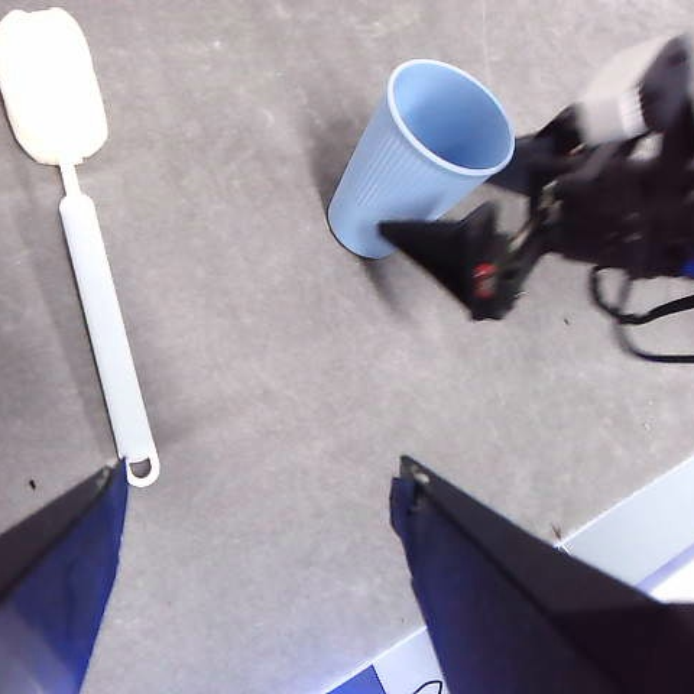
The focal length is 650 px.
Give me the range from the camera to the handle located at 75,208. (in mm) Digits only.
368
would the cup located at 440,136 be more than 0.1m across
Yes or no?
no
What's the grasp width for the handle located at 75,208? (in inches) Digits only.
0.7
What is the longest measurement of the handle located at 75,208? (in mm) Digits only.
168
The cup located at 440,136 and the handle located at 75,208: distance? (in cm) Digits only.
22.5
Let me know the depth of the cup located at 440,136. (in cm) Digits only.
40.9
